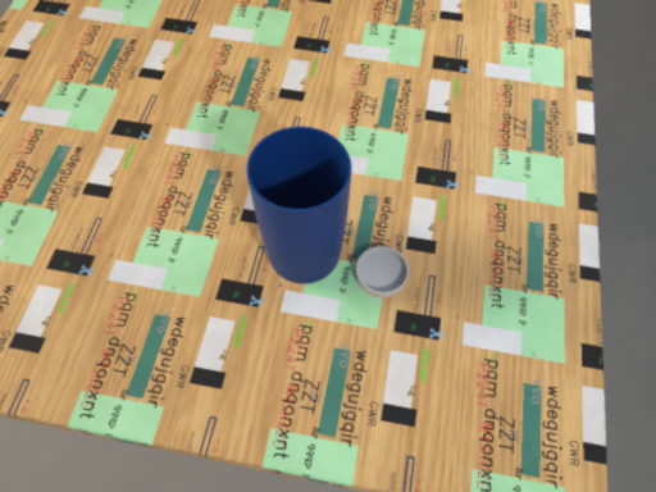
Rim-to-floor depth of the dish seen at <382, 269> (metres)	0.012 meters
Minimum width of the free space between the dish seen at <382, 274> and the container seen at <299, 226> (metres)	0.021 meters
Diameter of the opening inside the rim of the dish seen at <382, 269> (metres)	0.054 meters
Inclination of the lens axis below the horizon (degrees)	61 degrees
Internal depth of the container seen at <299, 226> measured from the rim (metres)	0.156 meters
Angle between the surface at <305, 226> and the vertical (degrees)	1 degree
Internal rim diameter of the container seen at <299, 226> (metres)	0.089 meters
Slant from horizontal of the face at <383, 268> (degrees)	0 degrees
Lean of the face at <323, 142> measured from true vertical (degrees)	1 degree
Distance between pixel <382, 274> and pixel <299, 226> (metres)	0.158 meters
